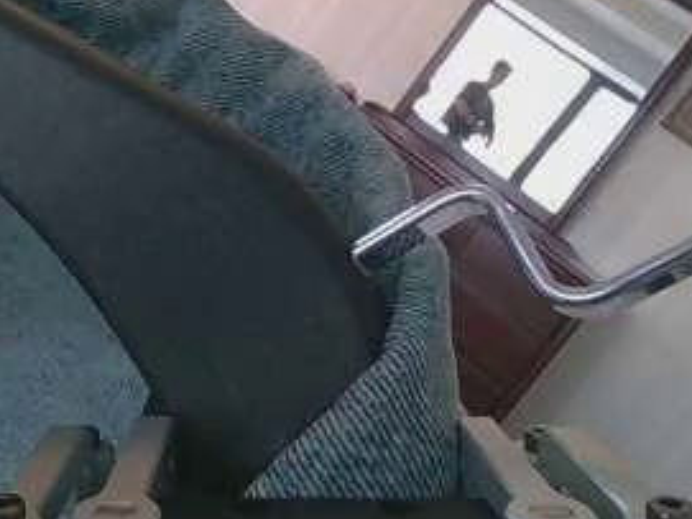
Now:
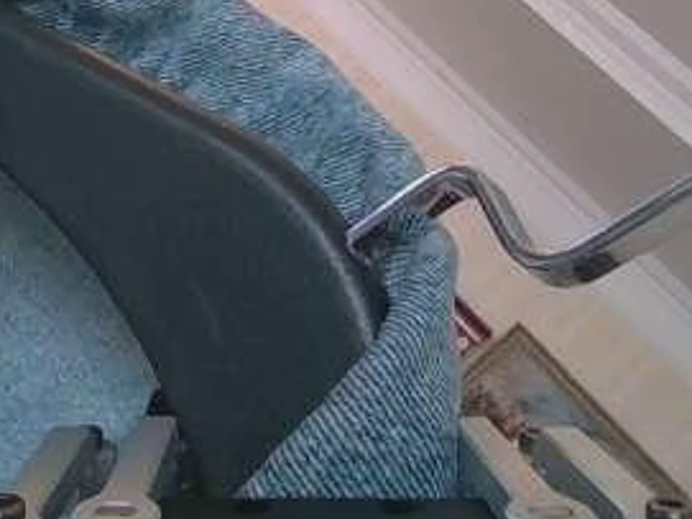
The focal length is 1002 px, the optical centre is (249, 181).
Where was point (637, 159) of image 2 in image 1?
out of view
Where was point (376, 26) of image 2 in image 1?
out of view
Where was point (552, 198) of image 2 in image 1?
out of view
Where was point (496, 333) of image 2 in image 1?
out of view
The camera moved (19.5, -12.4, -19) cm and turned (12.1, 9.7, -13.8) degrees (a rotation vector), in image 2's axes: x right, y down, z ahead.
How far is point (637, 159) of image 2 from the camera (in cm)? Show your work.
In image 1: out of view, so can't triangulate
Depth by eye ≈ 297.2 cm
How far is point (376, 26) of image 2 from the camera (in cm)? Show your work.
In image 1: out of view, so can't triangulate
Depth by eye ≈ 391.0 cm
